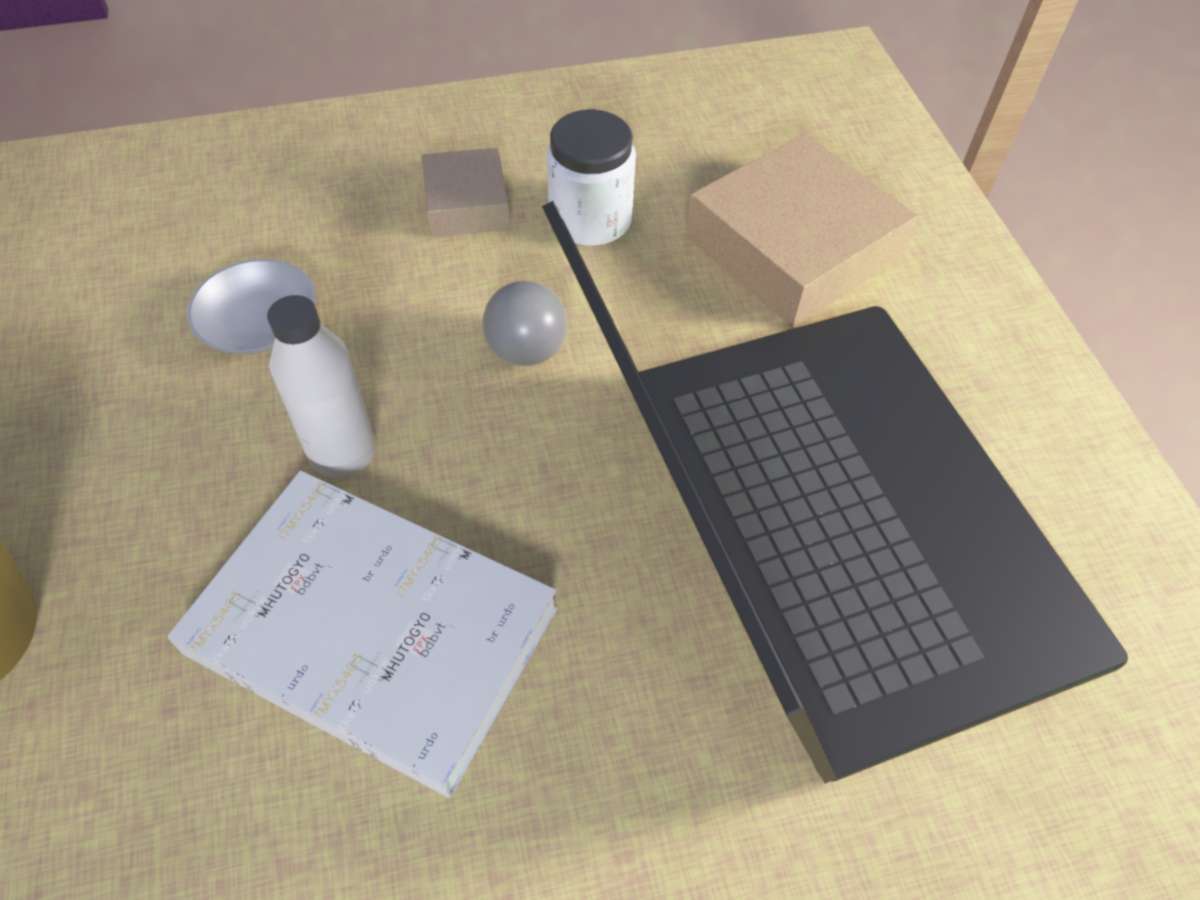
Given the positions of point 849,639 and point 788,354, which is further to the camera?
point 788,354

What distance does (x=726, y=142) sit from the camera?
0.928m

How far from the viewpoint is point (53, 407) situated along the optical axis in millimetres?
738

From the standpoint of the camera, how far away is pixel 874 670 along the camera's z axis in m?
0.620

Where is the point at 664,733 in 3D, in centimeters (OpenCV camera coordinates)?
(4.1, 18.0, 60.7)

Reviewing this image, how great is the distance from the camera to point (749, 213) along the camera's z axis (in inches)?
31.59

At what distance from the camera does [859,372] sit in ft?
2.485

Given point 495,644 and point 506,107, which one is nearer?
point 495,644

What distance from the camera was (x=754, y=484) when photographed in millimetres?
696

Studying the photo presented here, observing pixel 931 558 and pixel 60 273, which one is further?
pixel 60 273

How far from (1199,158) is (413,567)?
236.8 cm

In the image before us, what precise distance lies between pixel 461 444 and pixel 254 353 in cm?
18.3

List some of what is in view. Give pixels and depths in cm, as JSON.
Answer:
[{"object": "bowl", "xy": [244, 304], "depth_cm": 79.5}, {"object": "box", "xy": [465, 192], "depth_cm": 83.7}]

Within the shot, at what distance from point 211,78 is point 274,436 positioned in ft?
6.550

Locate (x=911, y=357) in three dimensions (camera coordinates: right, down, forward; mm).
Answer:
(250, -74, 767)

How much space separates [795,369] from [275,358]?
390mm

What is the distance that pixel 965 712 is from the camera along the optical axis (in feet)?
1.989

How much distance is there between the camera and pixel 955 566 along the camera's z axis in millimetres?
664
